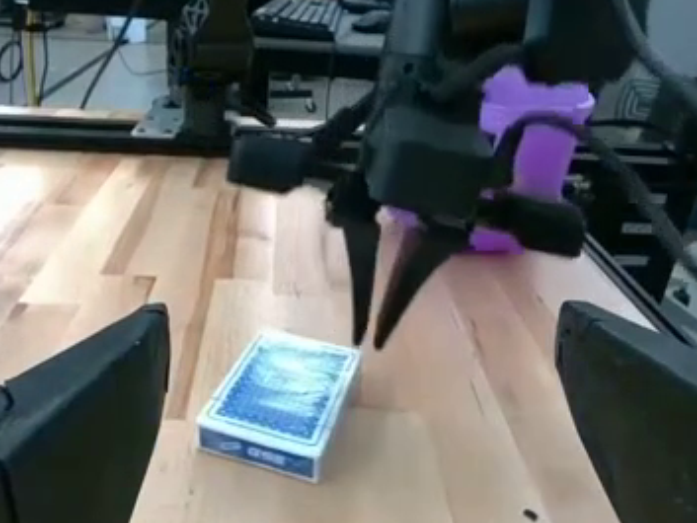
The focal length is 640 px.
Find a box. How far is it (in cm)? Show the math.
Position in the image: (271, 411)
Endpoints: (223, 383), (339, 416)
Size in pixels = √((339 - 223)² + (416 - 383)²) = 121 px
Real size ≈ 6.6 cm
Distance = focal length × real size / size in pixels = 640 × 6.6 / 121 = 34.9 cm
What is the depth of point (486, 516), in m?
0.301
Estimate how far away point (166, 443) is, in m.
0.331
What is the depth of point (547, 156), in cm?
50.2
